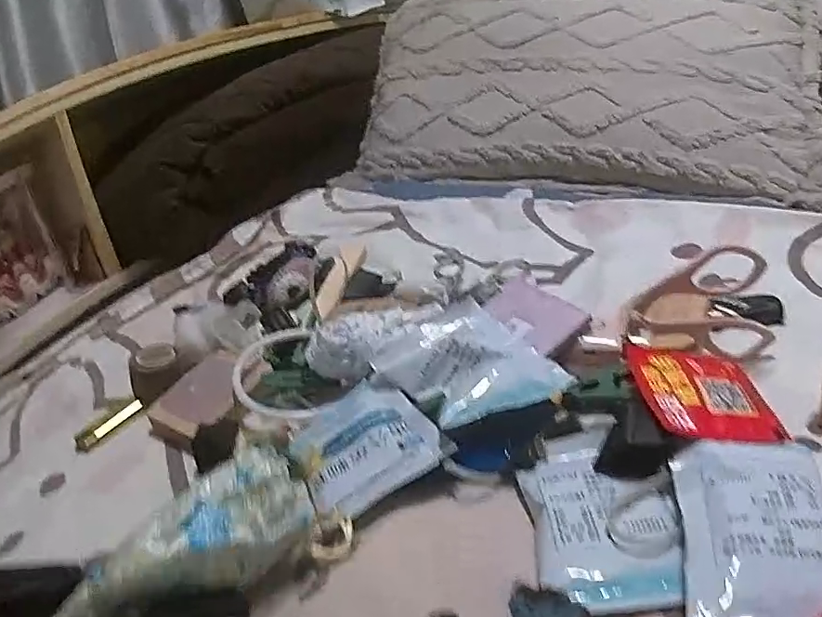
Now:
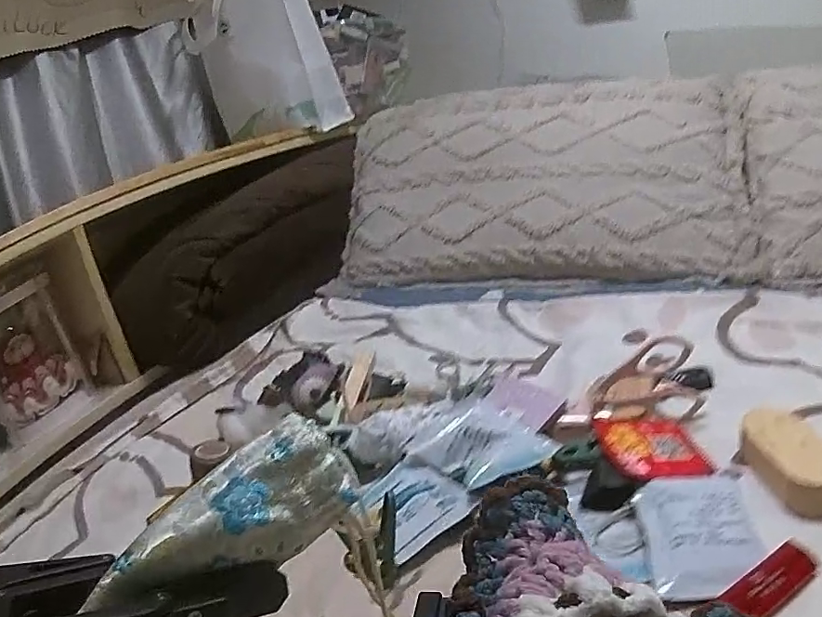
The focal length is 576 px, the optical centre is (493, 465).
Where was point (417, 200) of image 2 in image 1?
[445, 88]
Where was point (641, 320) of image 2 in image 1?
[694, 233]
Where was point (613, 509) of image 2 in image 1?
[641, 477]
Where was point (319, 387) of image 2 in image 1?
[299, 285]
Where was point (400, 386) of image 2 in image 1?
[391, 285]
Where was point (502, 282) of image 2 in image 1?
[534, 182]
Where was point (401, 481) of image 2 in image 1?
[359, 408]
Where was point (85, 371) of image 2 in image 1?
[67, 266]
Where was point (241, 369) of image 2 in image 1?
[221, 263]
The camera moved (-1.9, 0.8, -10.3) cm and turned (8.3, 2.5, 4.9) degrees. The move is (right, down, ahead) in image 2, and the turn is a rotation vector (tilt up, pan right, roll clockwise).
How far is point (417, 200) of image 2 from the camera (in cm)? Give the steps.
Same point in image 1: (445, 88)
Lens distortion: too large to triangulate
Estimated depth ≈ 85.5 cm
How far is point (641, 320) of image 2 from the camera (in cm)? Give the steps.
Same point in image 1: (694, 233)
Lens distortion: too large to triangulate
Estimated depth ≈ 54.4 cm
